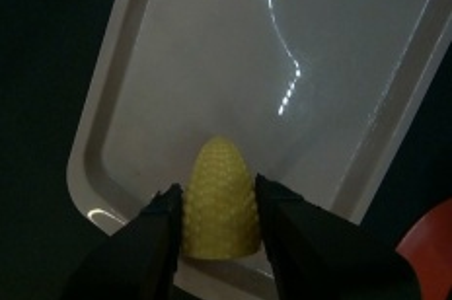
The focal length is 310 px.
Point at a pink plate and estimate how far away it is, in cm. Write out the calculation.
Pixel: (265, 28)
Edge pixels: (94, 72), (435, 72)
Apparent size = 435 - 94 = 341 px
Actual size: about 17.5 cm
Distance from the camera = focal length * actual size / apparent size = 310 * 17.5 / 341 = 15.9 cm
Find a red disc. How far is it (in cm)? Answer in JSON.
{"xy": [431, 262], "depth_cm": 18.1}
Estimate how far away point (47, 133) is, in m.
0.176
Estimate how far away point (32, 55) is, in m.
0.168
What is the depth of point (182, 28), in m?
0.162
